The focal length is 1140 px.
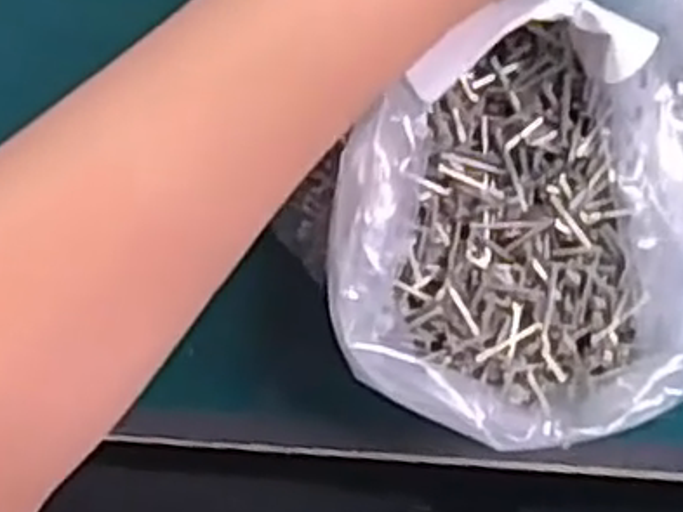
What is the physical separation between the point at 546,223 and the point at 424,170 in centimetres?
3.6

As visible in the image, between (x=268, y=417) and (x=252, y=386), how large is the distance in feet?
0.04

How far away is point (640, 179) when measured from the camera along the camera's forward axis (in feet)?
0.97

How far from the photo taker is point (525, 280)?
1.017ft

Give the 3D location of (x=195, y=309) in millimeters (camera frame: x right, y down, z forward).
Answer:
(-38, 14, 297)

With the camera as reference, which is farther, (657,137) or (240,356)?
(240,356)

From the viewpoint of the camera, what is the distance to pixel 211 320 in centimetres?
34.1

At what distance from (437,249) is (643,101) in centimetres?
6.4

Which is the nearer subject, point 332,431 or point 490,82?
point 490,82

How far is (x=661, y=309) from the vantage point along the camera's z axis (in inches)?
11.97

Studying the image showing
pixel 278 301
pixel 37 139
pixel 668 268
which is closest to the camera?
pixel 37 139

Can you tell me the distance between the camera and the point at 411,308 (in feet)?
1.00

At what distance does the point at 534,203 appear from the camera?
309mm

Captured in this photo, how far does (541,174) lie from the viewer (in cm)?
30.7

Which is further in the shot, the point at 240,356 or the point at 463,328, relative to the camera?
the point at 240,356

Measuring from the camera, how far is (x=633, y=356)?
12.11 inches

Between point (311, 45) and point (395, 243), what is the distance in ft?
0.20

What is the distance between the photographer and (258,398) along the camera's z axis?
34.8 cm

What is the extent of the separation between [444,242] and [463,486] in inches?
11.92

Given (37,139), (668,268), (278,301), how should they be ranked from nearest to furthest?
(37,139) → (668,268) → (278,301)

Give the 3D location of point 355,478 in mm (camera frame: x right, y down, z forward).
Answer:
(7, 112, 579)

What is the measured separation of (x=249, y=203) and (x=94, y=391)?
6.3cm

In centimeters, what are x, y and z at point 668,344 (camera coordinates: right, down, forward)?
(8.5, 2.3, 30.6)
